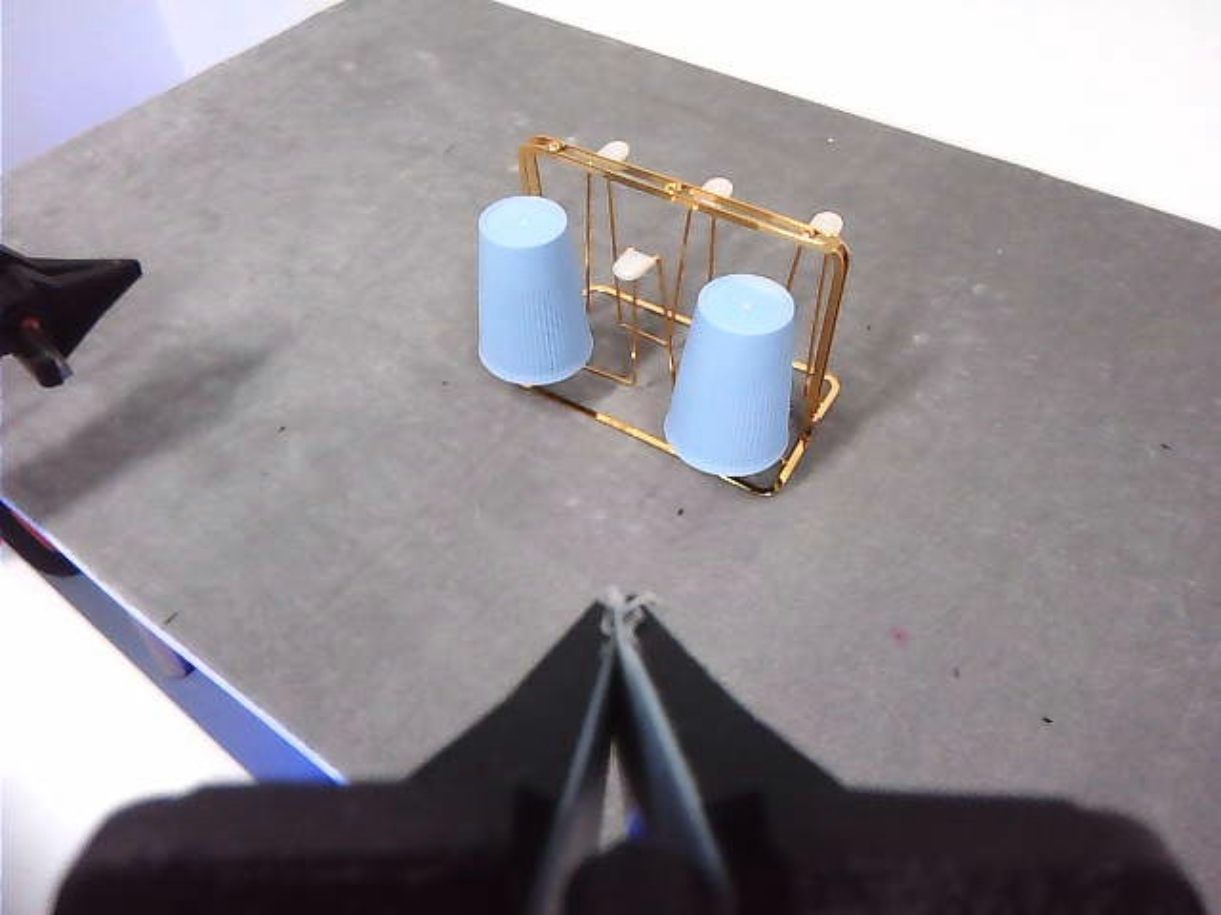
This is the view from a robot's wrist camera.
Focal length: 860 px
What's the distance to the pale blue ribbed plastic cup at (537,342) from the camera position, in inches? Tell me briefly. Approximately 21.9 inches.
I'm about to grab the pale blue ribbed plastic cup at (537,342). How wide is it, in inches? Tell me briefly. Something like 2.5 inches.
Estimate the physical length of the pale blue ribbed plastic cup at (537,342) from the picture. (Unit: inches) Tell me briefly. 4.8 inches or so.
